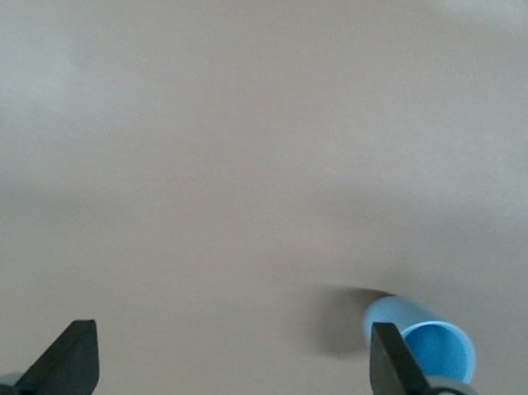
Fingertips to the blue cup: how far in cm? 35.3 centimeters.
